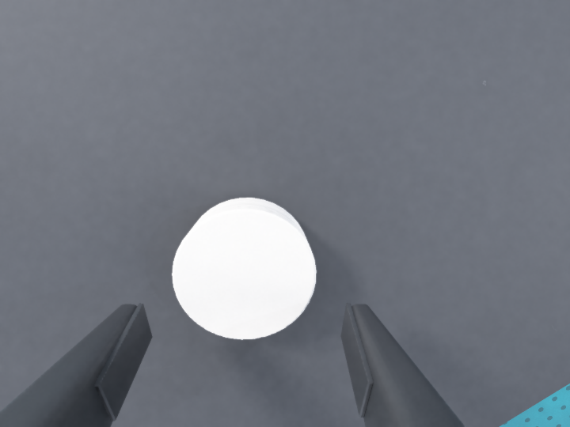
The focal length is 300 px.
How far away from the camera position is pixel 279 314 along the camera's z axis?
0.381 ft

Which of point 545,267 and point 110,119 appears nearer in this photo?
point 110,119

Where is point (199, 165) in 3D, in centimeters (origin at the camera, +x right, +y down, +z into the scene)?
(-3.5, -2.0, 12.1)

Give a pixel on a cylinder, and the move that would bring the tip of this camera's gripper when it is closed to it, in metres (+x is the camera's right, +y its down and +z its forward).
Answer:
(245, 270), offset (-0.001, -0.018, 0.002)

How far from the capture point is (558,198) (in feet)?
0.448

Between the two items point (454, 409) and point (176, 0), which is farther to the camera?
point (454, 409)

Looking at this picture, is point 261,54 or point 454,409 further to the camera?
point 454,409

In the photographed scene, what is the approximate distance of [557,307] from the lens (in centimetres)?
15.2

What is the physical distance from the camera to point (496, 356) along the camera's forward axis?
0.157 m

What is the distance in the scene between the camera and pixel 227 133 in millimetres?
119

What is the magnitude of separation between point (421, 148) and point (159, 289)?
0.131m

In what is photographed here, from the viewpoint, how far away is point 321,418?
159 millimetres

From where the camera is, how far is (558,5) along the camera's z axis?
116 mm

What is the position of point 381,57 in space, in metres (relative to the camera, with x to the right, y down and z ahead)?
(0.038, -0.061, 0.116)

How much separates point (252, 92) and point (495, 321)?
0.163m

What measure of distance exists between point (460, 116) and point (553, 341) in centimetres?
13.4

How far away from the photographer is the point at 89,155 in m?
0.117

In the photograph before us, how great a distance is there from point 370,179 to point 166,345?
12.2 cm
